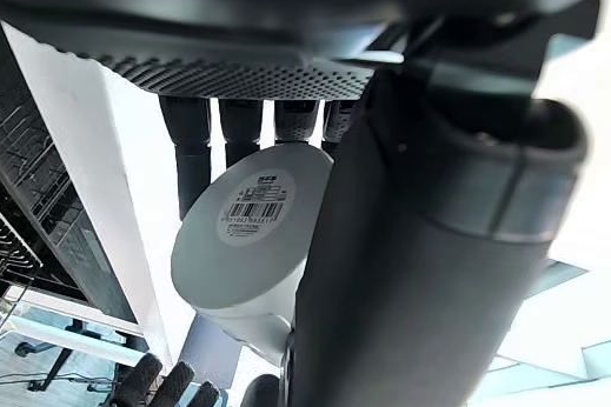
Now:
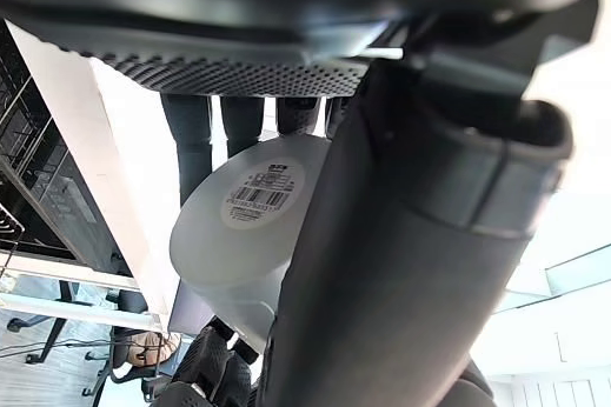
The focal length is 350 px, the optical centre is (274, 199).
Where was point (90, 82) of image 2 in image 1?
[116, 159]
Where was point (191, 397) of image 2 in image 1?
out of view
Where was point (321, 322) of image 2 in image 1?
on the gripper
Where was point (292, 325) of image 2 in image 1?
on the gripper
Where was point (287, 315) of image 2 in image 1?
on the gripper
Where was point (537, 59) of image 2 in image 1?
on the gripper
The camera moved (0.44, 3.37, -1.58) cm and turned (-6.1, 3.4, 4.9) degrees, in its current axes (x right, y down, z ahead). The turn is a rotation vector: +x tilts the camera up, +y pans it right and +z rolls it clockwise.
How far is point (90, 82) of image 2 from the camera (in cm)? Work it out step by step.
Same point in image 1: (116, 159)
Lens distortion: small
Corrected for the turn = (116, 159) rotated by (6.1, -3.4, -4.9) degrees = (83, 134)
Disparity in y = 134 - 82 = 52 px
Pixels from centre = 134 - 199 = -65 px
Depth = (focal length · move down - pixels from centre · move ahead) / disparity = (350 · 3.37 - (-65) · (-1.58)) / 52 = (1179.5 - 102.7) / 52 = 1076.8 / 52 = 20.7 cm
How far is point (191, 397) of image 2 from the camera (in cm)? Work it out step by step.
Same point in image 1: out of view, so can't triangulate
Depth by eye ≈ 14.8 cm
